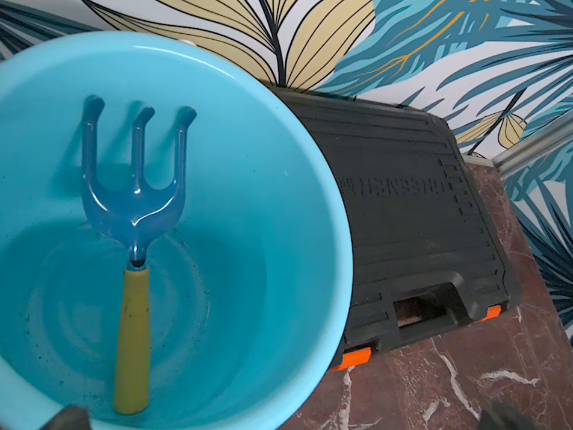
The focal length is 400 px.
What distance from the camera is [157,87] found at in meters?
0.259

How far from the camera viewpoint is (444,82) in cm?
58.3

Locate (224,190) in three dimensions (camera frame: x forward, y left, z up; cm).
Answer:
(33.0, 5.1, 2.0)

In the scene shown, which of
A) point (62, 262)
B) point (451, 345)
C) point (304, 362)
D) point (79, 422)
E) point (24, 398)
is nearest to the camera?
point (79, 422)

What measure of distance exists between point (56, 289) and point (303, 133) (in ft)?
0.737

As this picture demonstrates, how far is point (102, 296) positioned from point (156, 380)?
0.078 m

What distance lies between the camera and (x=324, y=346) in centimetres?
22.0

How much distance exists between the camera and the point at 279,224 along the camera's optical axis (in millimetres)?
302

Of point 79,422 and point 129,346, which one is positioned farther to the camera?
point 129,346

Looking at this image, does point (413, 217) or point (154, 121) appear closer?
point (154, 121)

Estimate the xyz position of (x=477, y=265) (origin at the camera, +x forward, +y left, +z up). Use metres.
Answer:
(0.497, -0.231, -0.057)

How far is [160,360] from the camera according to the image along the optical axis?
0.340 m

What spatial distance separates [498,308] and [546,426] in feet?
0.636

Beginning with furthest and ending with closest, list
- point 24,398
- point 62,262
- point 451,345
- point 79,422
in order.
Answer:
1. point 451,345
2. point 62,262
3. point 24,398
4. point 79,422

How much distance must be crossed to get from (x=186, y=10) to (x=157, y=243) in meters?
0.214

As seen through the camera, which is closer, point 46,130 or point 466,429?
point 46,130

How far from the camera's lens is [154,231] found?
0.288m

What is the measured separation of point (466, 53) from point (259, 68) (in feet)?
0.933

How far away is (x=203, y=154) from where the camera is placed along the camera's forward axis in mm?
310

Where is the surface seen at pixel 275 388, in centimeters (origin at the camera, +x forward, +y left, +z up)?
(20.4, 0.5, -7.9)

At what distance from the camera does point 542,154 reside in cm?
78.1

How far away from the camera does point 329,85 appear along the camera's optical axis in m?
0.533

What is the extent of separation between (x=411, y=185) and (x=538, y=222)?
448mm
